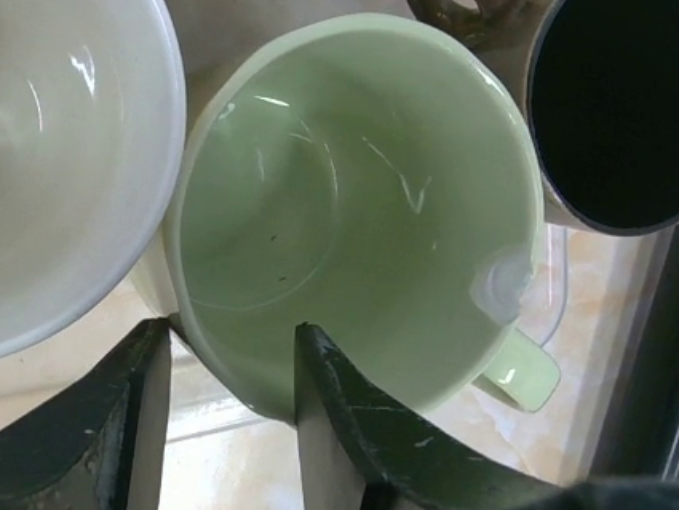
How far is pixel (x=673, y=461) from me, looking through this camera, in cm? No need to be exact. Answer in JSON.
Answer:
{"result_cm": 28}
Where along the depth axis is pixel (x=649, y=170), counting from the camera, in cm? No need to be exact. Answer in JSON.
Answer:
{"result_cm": 20}
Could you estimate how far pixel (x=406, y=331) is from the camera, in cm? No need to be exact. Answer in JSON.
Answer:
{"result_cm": 18}
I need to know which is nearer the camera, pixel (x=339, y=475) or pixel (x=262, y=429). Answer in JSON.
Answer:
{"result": "pixel (x=339, y=475)"}
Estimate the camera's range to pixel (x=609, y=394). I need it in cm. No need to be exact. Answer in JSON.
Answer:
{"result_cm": 31}
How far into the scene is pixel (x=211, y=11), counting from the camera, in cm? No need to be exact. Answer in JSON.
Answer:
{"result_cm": 21}
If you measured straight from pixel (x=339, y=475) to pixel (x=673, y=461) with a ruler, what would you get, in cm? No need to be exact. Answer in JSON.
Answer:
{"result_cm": 24}
